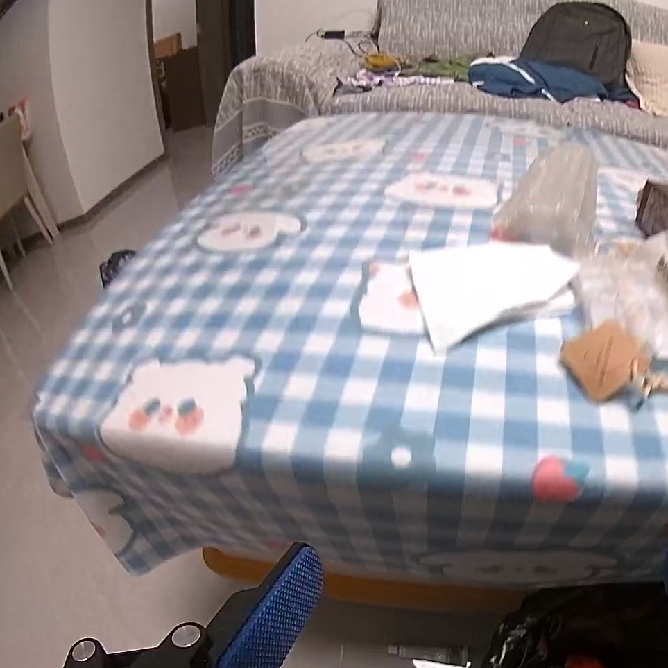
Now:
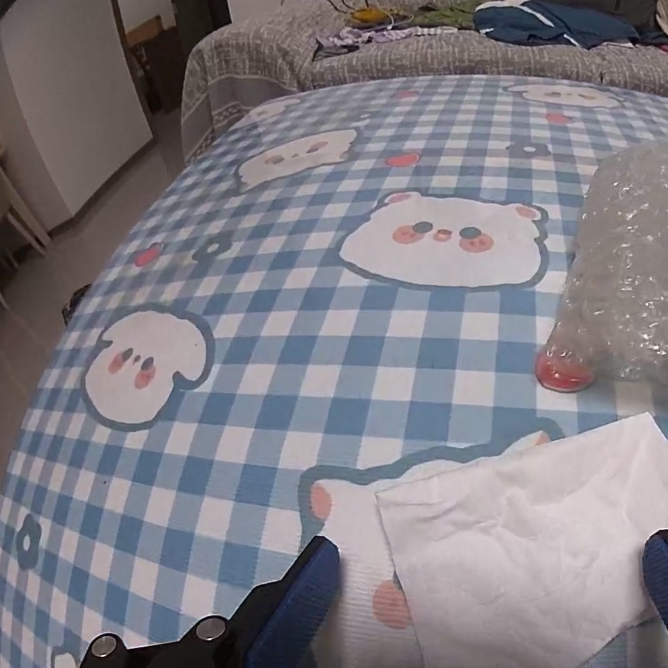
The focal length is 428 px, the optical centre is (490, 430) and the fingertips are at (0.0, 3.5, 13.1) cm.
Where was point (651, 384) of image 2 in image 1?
[548, 234]
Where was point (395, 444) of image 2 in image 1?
[416, 252]
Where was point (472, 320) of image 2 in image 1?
[458, 218]
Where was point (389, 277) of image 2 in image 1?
[412, 202]
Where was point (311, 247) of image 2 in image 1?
[365, 189]
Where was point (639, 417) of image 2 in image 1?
[542, 247]
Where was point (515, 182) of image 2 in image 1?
[487, 171]
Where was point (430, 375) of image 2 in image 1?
[434, 234]
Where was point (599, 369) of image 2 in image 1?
[522, 231]
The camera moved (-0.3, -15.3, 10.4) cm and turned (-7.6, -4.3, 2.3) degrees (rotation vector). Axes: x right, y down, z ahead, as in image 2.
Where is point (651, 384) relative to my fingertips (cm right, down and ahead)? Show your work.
Same point in image 1: (548, 234)
Lens distortion: too large to triangulate
Depth by eye ≈ 14.3 cm
Right of the camera ≈ 5.7 cm
Down from the camera ≈ -1.6 cm
From the fingertips = (right, down, depth) - fingertips = (5.7, -1.6, 14.3) - (0.0, 3.5, 13.1) = (5.7, -5.1, 1.2) cm
Between the fingers? no
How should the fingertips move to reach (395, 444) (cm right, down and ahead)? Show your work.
Same point in image 1: (416, 252)
Lens distortion: too large to triangulate
Depth by eye ≈ 14.1 cm
Right of the camera = (x - centre x) * depth / focal length = (395 - 490) * 14.1 / 428 = -3.1 cm
Down from the camera = (y - centre y) * depth / focal length = (444 - 430) * 14.1 / 428 = 0.5 cm
From the fingertips = (right, down, depth) - fingertips = (-3.1, 0.5, 14.1) - (0.0, 3.5, 13.1) = (-3.1, -3.0, 1.0) cm
Between the fingers? no
